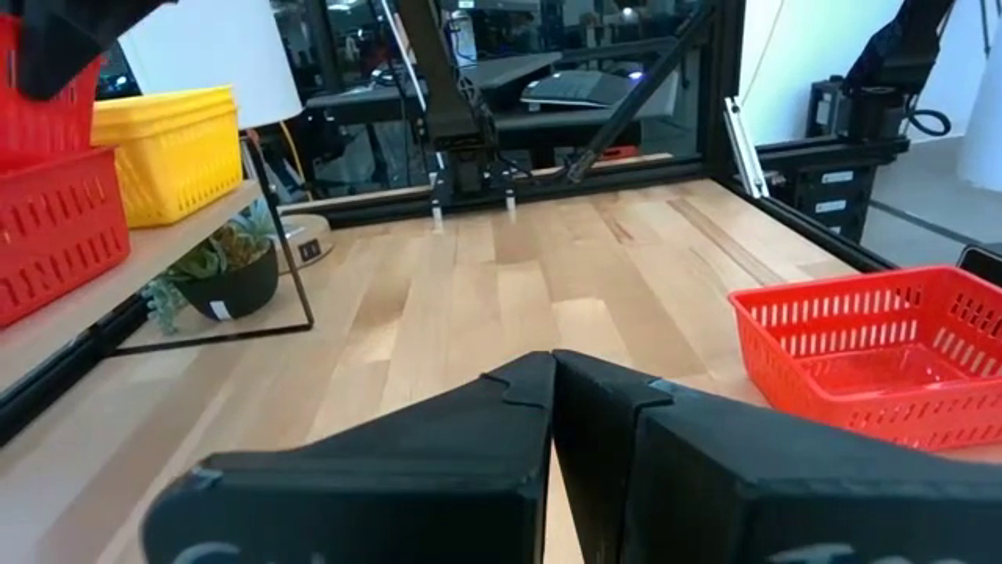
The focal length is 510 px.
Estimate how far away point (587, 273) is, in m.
0.538
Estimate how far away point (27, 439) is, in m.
0.392
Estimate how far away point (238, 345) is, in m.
0.493
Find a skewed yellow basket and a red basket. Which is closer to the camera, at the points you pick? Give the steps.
Skewed yellow basket: at (168, 132), depth ~ 30.8 cm
Red basket: at (64, 232), depth ~ 23.8 cm
Comparison: 23.8 < 30.8
Closer to the camera: red basket
